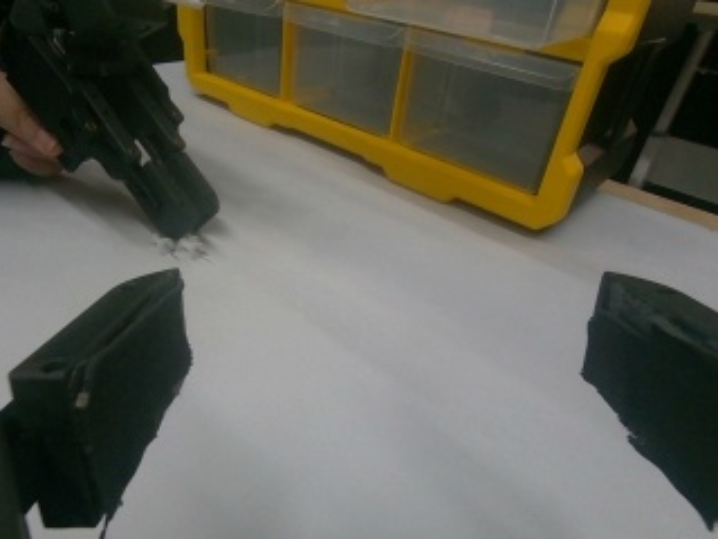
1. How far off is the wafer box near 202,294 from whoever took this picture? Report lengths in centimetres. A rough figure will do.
I don't see the wafer box anywhere in the frame.
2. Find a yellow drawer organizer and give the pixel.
488,124
